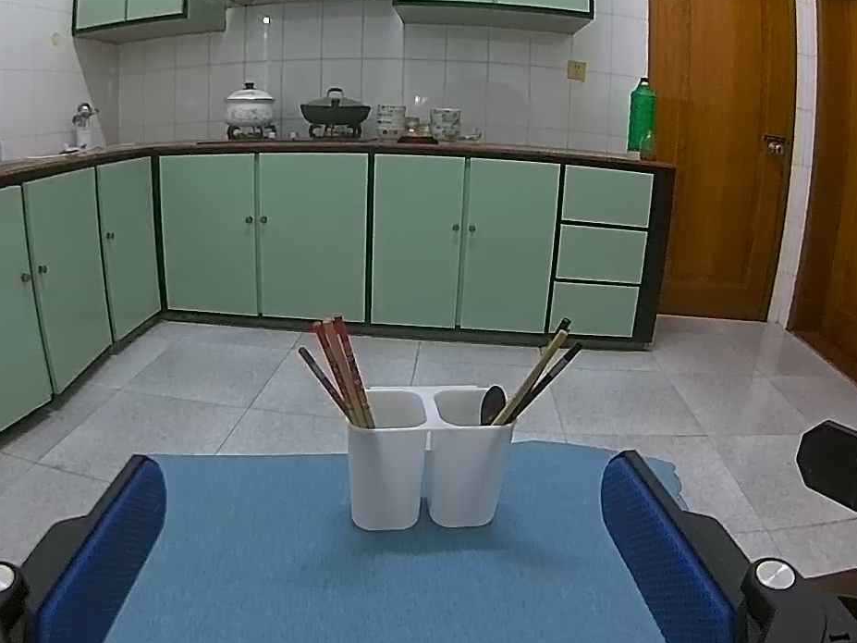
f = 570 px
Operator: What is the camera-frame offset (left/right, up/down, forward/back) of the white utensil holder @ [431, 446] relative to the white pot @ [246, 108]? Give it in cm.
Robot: Right: 62.4 centimeters / down: 94.6 centimeters / back: 181.9 centimeters
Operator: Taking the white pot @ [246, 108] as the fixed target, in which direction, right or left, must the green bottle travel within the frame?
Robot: Left
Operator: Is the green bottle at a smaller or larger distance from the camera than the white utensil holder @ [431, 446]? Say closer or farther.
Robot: Farther
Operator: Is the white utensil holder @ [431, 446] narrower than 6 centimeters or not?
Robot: No
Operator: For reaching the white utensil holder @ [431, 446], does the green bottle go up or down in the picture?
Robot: Down
